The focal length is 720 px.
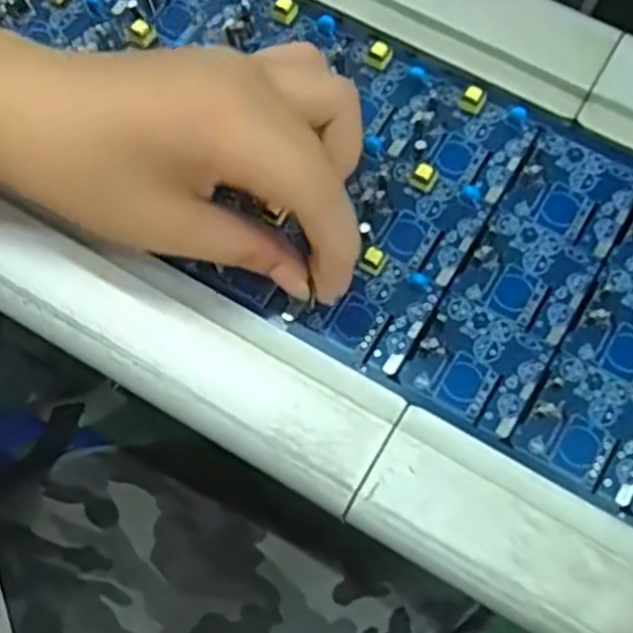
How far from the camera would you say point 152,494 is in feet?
1.419

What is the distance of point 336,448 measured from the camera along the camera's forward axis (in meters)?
0.265

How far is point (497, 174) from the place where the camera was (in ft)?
1.008

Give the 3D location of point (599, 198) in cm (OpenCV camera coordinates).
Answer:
(11.9, -4.9, 30.0)

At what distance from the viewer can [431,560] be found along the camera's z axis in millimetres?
255

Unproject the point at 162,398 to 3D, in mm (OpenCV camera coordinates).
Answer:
(-60, 32, 281)

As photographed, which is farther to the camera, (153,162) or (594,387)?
(594,387)

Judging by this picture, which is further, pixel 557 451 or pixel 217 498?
pixel 217 498

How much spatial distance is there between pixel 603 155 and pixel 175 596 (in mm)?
312

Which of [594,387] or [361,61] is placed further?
[361,61]

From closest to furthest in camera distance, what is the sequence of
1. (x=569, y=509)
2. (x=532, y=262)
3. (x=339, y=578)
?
1. (x=569, y=509)
2. (x=532, y=262)
3. (x=339, y=578)

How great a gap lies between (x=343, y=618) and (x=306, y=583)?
2.8cm

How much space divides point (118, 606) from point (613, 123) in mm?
349

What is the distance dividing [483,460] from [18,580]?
286mm

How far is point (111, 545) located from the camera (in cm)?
41.0

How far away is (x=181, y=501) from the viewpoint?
432 millimetres

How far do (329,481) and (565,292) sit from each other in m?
0.122

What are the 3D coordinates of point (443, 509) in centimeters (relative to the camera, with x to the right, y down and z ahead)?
(4.6, 7.0, 25.7)

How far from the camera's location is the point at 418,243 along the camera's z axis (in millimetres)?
302

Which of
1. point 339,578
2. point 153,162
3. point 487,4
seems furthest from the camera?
point 339,578

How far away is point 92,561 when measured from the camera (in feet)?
1.337

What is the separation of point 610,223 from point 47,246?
0.232m

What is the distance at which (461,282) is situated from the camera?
294 millimetres
